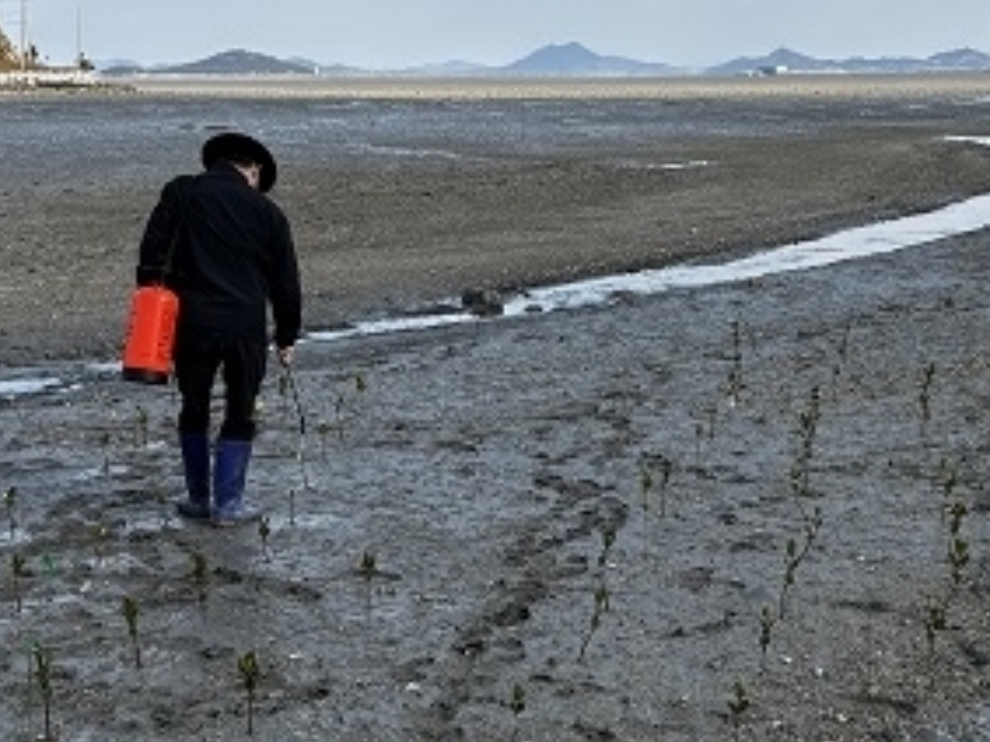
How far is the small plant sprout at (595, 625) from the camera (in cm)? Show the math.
Edges: (602, 580), (582, 661)
Physical span ≈ 40.8 cm
Span in the image = √((602 - 582)² + (661 - 580)²) = 83 px
Focal length ≈ 1730 px
Depth = focal length · physical span / span in the image = 1730 · 40.8 / 83 = 850.4 cm
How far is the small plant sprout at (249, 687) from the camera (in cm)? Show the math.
Edges: (250, 650), (250, 733)
Physical span ≈ 34.4 cm
Span in the image = 733 - 650 = 83 px
Depth = focal length · physical span / span in the image = 1730 · 34.4 / 83 = 717.0 cm
